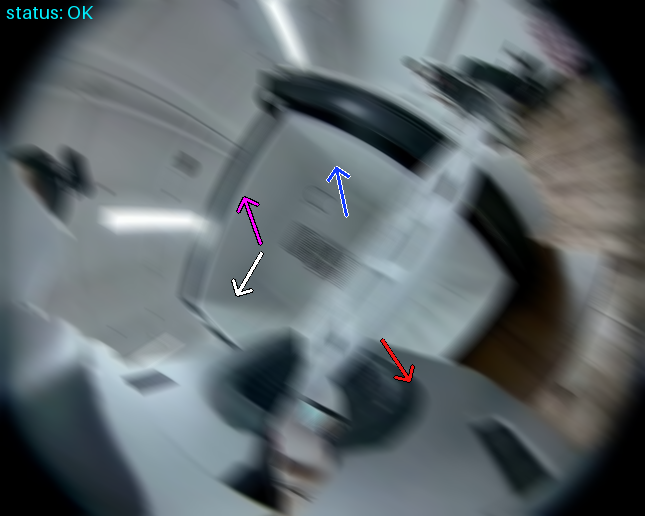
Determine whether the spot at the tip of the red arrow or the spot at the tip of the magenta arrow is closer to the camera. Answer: the spot at the tip of the red arrow
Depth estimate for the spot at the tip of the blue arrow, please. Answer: 25.0 cm
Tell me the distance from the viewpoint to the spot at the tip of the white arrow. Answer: 33.6 cm
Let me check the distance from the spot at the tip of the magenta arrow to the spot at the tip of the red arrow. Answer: 27.2 cm
